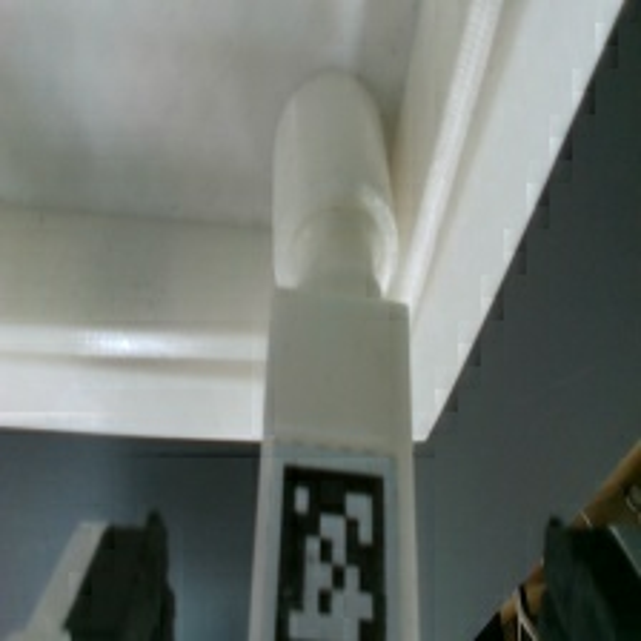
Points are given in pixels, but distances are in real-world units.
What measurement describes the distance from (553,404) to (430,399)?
10.2 centimetres

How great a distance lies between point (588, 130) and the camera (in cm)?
14.6

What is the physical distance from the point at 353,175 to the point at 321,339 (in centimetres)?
2.7

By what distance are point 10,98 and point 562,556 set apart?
0.144m

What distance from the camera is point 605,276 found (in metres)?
0.181

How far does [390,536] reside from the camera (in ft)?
0.281

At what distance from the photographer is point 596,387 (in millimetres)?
219

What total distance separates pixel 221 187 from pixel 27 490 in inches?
5.89

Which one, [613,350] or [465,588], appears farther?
[465,588]

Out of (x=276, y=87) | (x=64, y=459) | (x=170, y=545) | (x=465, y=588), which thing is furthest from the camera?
(x=465, y=588)

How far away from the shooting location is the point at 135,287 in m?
0.131

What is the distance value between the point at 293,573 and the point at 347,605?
0.010 m

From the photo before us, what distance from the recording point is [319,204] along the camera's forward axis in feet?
0.357

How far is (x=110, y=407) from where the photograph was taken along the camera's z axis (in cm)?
13.8

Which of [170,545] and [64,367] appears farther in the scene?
[170,545]

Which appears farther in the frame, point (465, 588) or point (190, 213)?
point (465, 588)

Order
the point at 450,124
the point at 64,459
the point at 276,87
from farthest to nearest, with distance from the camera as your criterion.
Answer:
1. the point at 64,459
2. the point at 276,87
3. the point at 450,124

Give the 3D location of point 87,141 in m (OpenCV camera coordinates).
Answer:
(-0.067, -0.028, 0.128)

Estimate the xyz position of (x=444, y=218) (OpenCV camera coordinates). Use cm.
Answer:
(3.1, -1.4, 11.9)

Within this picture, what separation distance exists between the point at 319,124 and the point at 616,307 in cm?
14.8

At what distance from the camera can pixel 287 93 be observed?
0.420 ft

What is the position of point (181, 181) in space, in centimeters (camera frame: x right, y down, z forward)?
(-4.3, -2.3, 13.7)

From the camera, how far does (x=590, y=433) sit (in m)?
0.239
